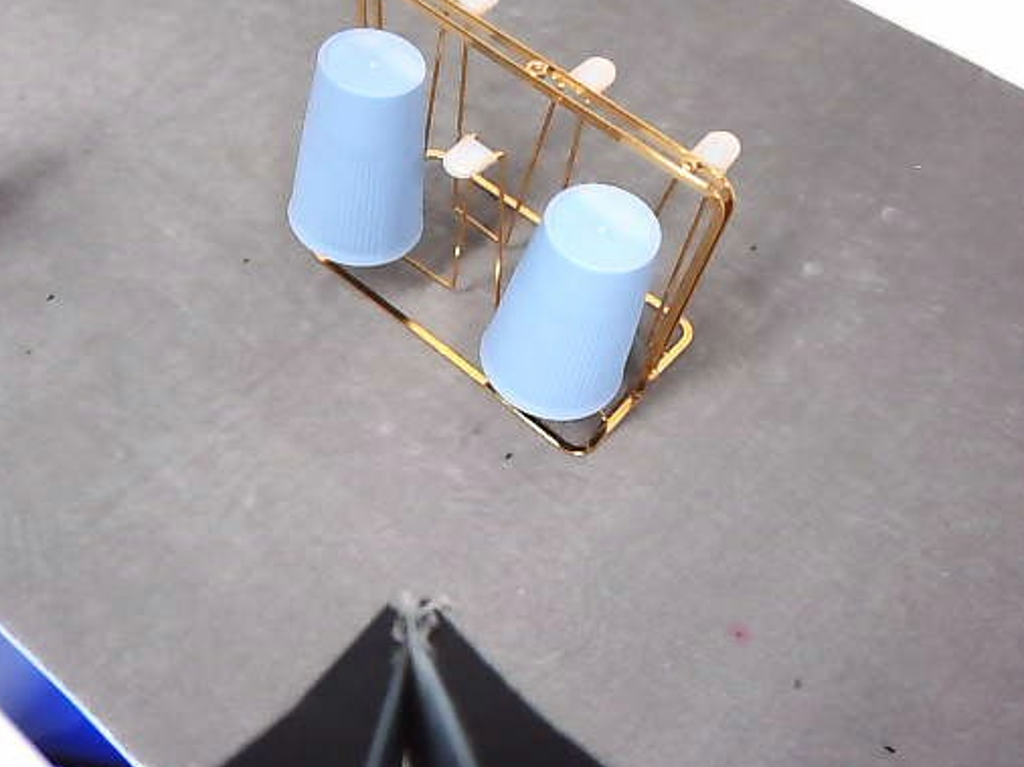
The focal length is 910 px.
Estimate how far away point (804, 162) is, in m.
0.653
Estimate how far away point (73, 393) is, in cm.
53.3
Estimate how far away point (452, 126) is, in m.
0.651
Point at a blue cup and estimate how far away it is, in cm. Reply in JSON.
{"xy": [359, 175], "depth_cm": 47.7}
